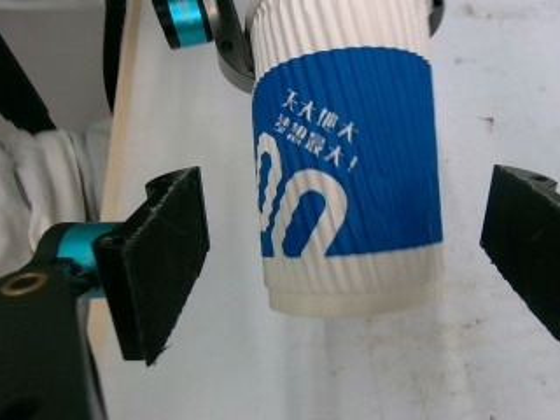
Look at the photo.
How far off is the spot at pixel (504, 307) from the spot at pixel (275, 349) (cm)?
13.2 centimetres.

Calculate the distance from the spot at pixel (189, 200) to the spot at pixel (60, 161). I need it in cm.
30.4 centimetres.

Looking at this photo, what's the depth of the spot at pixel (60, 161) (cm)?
35.0 centimetres.

